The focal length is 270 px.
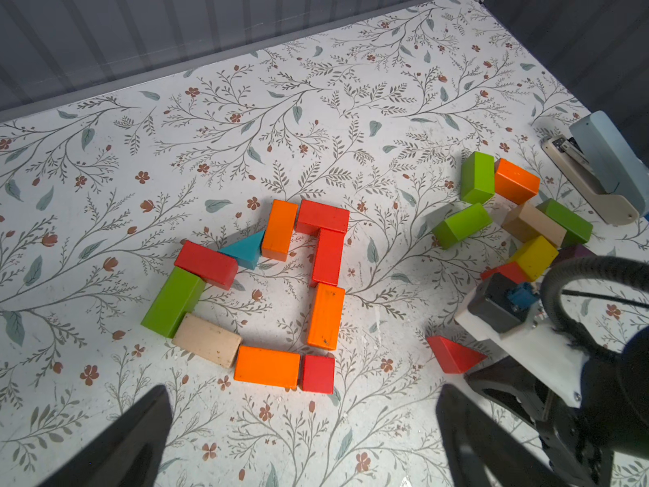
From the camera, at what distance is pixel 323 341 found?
0.270 metres

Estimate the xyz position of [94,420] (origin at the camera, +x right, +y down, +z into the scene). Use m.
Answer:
(-0.214, 0.153, 0.235)

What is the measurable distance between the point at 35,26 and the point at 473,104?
621 mm

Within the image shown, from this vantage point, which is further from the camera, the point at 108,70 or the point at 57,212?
the point at 108,70

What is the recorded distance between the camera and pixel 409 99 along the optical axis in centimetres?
45.5

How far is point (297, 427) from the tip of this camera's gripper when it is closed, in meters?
0.209

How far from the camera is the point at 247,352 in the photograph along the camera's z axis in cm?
25.4

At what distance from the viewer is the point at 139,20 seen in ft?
1.162

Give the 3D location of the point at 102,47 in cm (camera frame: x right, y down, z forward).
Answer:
(-30.9, -25.5, 35.3)

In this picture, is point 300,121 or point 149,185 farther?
point 300,121

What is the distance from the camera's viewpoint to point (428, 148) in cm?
42.6

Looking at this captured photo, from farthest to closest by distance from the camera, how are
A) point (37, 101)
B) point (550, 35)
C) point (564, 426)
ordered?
point (550, 35)
point (37, 101)
point (564, 426)

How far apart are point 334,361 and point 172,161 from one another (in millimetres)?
301

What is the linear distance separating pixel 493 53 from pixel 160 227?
63.8cm

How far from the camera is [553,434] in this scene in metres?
0.209

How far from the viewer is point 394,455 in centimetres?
27.4

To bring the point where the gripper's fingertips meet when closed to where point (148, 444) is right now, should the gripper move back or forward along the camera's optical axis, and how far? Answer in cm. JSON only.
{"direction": "back", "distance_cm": 1.7}

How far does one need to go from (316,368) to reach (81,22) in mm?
485

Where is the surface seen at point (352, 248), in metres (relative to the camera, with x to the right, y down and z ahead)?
(0.033, 0.006, 0.344)

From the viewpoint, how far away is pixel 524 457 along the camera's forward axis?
2.69 inches

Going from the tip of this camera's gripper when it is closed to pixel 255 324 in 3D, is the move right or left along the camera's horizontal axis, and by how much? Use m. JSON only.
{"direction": "left", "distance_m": 0.068}

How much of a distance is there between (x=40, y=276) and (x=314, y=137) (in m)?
0.360

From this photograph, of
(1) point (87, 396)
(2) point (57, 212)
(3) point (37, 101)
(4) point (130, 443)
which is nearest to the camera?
(4) point (130, 443)

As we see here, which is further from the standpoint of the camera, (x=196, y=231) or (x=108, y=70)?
(x=108, y=70)

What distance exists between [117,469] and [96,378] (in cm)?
25.7

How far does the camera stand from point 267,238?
29.7 centimetres

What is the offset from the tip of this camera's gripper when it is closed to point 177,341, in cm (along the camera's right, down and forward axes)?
(-13.1, 3.6, 15.1)
